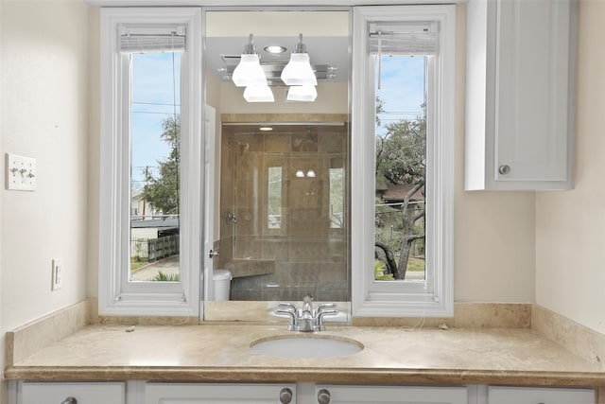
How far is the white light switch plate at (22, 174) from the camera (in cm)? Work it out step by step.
Opposite edges: (20, 155), (20, 190)
True size ≈ 11.2 cm
Size in the image = 190 - 155 = 35 px
Focal length ≈ 520 px
Distance = focal length * true size / size in the image = 520 * 11.2 / 35 = 166.4 cm
